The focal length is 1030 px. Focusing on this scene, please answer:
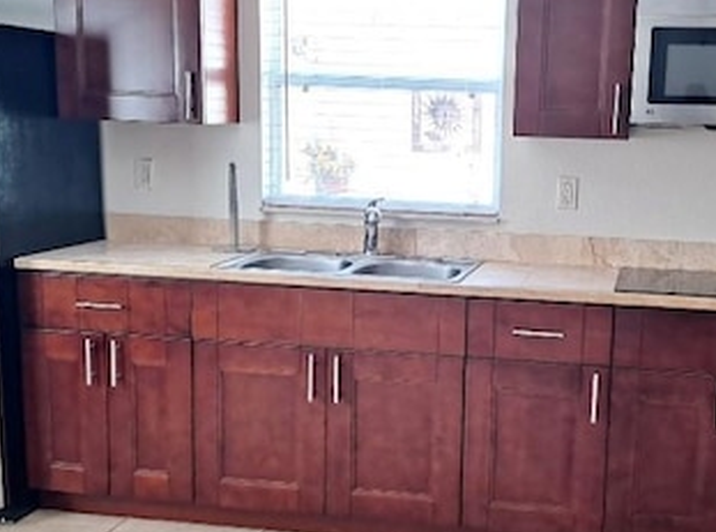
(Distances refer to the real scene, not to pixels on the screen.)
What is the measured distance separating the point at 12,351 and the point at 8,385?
0.12 m

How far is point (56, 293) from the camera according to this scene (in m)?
3.59

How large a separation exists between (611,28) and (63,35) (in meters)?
1.85

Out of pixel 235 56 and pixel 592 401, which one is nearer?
pixel 592 401

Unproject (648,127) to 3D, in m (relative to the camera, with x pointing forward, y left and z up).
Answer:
(3.48, -0.99, 0.47)

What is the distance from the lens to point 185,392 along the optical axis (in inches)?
139

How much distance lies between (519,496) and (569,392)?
15.0 inches

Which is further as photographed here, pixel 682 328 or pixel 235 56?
pixel 235 56

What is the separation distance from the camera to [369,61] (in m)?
3.82

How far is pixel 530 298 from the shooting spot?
315 centimetres

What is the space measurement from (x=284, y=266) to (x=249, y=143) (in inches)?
20.6

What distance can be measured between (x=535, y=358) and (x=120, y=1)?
183cm

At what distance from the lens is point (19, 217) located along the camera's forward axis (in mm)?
3618

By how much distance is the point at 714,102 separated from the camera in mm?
3112

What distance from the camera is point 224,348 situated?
3466 mm

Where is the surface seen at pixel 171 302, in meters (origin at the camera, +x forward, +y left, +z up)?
(3.50, 0.61, -0.13)

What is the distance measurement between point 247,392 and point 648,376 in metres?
1.31

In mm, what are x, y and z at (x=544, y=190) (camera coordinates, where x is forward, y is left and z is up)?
(3653, -665, 270)

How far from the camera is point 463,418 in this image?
3.27 meters

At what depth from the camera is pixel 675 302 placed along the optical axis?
3.01 metres
